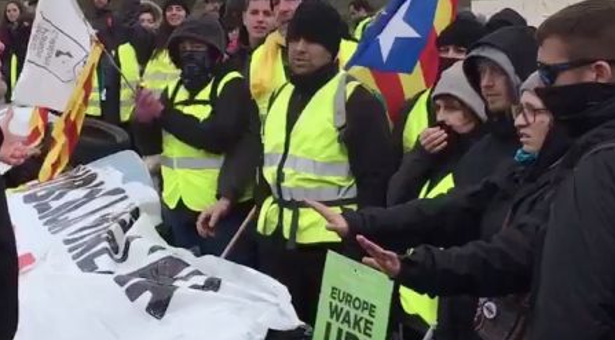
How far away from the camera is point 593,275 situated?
7.80ft

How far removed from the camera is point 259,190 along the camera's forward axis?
5209mm

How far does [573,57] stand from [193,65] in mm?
3382

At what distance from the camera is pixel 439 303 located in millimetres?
3646

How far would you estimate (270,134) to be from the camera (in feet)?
16.2

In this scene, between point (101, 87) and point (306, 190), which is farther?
point (101, 87)

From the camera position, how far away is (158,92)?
20.2 ft

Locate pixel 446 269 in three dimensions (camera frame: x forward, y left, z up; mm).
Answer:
(3034, -378, -270)

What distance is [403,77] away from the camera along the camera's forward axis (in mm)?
5312

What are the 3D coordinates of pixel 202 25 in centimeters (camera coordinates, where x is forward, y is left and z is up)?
(581, 55, 75)

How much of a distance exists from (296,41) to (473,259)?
7.18 ft

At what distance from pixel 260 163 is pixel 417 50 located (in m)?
0.93

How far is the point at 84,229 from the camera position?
4859 millimetres

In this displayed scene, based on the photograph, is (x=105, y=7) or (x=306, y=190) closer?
(x=306, y=190)

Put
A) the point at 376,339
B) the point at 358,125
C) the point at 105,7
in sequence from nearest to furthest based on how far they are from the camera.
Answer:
the point at 376,339
the point at 358,125
the point at 105,7

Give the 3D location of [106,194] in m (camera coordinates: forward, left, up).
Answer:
(5.31, 0.96, -0.12)

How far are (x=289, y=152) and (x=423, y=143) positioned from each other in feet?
2.38

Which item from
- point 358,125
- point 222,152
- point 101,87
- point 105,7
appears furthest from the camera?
point 105,7

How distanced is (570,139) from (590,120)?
0.17 meters

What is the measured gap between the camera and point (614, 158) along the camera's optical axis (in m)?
2.42

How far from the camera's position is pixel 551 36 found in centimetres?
267

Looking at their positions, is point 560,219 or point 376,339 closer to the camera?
point 560,219

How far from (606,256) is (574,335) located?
180 mm
